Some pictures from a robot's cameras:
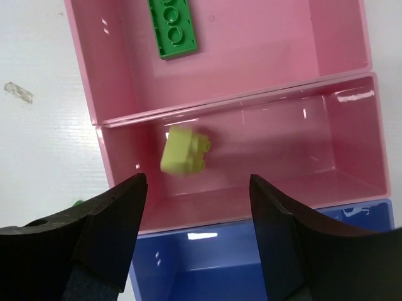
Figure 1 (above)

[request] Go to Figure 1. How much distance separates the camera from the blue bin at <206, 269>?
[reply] Roughly 23.0cm
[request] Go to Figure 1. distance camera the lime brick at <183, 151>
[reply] Roughly 18.0cm
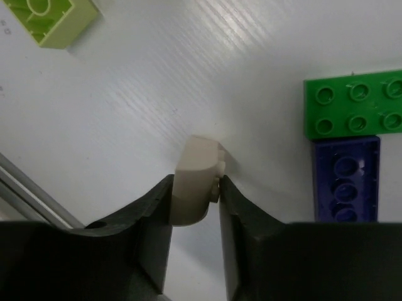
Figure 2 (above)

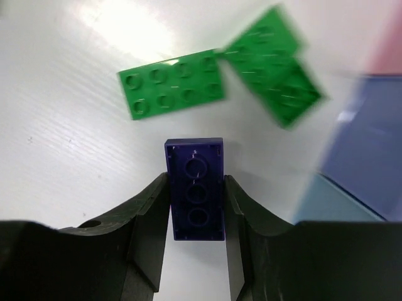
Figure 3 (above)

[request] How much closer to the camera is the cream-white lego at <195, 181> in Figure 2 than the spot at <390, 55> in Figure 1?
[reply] 8.4cm
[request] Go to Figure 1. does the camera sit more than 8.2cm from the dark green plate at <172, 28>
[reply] Yes
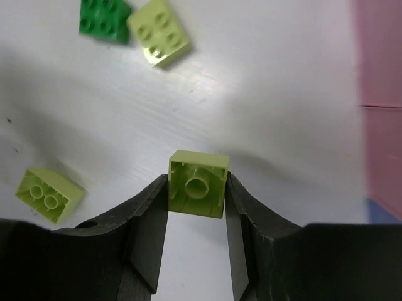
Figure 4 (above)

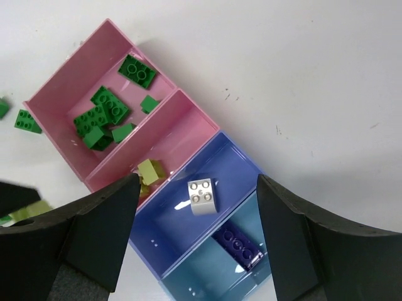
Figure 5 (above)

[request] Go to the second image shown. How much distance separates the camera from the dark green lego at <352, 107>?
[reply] Roughly 12.4cm
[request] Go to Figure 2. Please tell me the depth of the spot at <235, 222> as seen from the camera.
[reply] Roughly 7.7cm
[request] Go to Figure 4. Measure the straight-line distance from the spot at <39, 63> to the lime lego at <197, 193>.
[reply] Roughly 19.0cm
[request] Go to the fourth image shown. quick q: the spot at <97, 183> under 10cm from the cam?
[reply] No
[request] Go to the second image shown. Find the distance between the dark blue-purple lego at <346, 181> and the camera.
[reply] Roughly 13.5cm
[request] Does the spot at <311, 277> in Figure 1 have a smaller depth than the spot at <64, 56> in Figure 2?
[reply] Yes
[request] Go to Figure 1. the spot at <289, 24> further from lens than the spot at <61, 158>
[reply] No
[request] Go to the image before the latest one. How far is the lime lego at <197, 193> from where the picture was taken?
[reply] Roughly 13.6cm
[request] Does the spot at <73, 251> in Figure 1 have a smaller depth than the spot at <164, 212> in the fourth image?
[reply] Yes
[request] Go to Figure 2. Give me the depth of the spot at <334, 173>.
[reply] Roughly 13.4cm
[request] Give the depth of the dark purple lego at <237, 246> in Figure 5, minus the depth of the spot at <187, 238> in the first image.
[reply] 8.6cm
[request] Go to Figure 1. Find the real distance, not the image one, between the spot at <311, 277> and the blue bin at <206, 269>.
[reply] Roughly 18.8cm
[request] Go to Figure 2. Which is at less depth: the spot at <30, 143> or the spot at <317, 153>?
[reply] The spot at <317, 153>
